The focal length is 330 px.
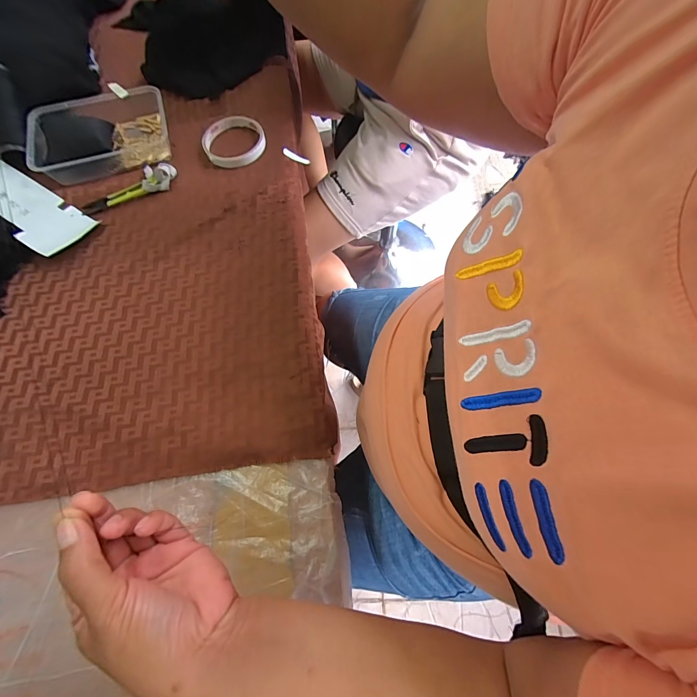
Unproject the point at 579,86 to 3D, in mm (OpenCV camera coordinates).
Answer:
(116, -132, 164)

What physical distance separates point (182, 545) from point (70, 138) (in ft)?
1.70

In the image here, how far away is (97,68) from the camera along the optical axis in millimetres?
557

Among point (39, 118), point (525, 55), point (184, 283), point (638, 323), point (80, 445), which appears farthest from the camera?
point (39, 118)

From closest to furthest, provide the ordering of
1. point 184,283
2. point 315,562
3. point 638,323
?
point 638,323
point 315,562
point 184,283

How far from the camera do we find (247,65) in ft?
1.75

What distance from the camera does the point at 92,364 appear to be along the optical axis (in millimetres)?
352

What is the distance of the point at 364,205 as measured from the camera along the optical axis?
2.028ft

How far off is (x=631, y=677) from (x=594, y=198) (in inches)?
7.90

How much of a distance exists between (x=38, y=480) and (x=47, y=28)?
648 mm

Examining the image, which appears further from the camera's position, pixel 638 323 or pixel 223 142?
pixel 223 142

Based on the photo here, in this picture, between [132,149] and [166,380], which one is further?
[132,149]

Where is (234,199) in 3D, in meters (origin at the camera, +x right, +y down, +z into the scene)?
(-0.147, -0.193, 0.421)

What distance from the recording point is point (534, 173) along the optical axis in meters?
0.18

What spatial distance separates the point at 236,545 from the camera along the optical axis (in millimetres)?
296

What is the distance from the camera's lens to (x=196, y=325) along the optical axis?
0.37 metres

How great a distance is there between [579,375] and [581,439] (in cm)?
2.8

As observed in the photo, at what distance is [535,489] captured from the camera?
0.15 m

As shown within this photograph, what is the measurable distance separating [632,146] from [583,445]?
13.1 cm

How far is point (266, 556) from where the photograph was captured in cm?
29.1

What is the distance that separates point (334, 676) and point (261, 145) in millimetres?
541

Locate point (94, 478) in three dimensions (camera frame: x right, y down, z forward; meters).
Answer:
(-0.242, 0.123, 0.311)

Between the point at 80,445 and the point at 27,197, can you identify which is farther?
the point at 27,197
